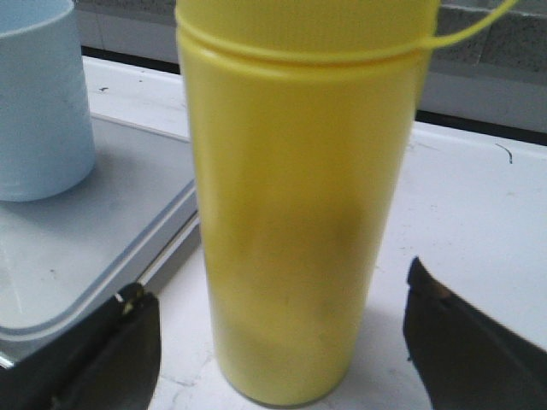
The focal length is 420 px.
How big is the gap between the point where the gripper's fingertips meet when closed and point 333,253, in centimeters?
2.1

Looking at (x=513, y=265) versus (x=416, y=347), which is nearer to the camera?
(x=416, y=347)

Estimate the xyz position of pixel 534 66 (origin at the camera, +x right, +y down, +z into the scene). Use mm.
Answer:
(186, -91, 300)

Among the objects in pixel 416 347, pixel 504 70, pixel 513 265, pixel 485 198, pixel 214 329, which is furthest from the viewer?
pixel 504 70

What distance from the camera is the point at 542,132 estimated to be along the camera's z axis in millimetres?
336

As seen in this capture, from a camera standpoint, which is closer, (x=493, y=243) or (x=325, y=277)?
(x=325, y=277)

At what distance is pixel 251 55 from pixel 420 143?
274mm

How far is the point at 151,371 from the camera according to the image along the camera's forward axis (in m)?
0.109

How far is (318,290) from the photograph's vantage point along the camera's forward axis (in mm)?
127

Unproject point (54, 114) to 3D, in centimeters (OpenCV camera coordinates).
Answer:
(-9.3, -3.5, 18.1)

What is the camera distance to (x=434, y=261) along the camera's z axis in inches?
9.22

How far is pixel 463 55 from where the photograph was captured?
0.310 meters

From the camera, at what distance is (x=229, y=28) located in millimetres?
84

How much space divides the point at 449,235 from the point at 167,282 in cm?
16.5

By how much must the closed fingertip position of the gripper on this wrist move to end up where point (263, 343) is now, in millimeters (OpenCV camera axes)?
(-5, 19, 28)

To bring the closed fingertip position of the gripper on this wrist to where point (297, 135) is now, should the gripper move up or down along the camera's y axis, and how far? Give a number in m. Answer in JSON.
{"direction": "up", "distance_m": 0.045}

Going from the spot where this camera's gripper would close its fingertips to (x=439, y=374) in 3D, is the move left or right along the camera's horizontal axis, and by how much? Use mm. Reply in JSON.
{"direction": "right", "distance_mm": 35}

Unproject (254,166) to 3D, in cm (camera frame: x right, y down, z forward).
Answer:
(-0.4, -0.7, 10.0)

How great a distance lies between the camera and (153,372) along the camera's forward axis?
0.111 m

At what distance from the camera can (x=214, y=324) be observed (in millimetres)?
163

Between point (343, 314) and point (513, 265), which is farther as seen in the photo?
point (513, 265)

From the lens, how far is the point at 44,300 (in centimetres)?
16.5

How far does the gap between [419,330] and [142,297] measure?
0.224 feet

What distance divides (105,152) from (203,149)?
153 mm

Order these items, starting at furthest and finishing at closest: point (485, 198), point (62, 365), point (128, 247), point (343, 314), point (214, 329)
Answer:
point (485, 198) → point (128, 247) → point (214, 329) → point (343, 314) → point (62, 365)

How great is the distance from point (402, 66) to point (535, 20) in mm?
260
